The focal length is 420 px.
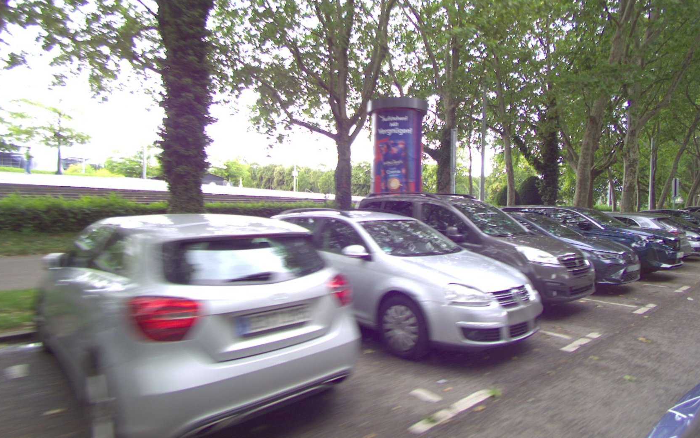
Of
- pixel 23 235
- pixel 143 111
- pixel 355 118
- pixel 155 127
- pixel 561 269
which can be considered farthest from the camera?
pixel 143 111

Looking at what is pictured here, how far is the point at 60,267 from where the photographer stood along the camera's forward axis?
3.88 meters

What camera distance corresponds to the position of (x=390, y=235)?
640cm

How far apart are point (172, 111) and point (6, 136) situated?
35213 millimetres

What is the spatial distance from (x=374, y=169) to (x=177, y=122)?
21.8ft

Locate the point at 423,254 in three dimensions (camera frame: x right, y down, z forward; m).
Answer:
(0.82, 0.38, 4.64)

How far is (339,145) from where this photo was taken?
17.7 m

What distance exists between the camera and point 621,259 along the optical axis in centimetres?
737

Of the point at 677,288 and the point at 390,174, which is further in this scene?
the point at 390,174

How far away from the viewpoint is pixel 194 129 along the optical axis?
1335 centimetres

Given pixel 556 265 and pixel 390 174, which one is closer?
pixel 556 265

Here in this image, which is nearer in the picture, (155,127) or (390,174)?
(390,174)

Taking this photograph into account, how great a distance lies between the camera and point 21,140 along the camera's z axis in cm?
3362

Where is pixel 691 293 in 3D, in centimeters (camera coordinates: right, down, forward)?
(598, 126, 737)

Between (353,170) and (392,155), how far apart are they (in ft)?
25.0

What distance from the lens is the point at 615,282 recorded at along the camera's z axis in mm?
7280

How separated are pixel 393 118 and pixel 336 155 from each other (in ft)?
25.0

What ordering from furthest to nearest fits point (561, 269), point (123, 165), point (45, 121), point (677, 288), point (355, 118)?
point (123, 165), point (45, 121), point (355, 118), point (677, 288), point (561, 269)

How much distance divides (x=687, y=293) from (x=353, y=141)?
13.0 m

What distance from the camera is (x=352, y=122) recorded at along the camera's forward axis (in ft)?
57.3

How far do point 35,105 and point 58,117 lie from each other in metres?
1.92

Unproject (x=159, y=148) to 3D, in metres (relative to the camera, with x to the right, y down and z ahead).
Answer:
(-6.40, -2.28, 13.91)

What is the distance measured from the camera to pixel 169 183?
1345 cm
